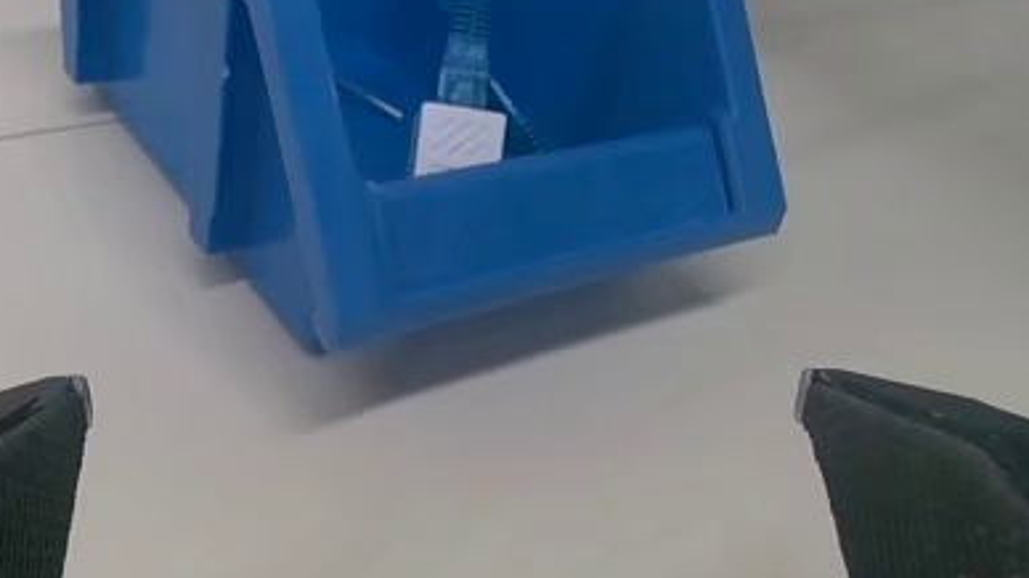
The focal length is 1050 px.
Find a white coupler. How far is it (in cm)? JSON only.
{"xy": [454, 139], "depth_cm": 24.5}
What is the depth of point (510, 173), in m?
0.210
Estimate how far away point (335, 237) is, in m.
0.189
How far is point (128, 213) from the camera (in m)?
0.260
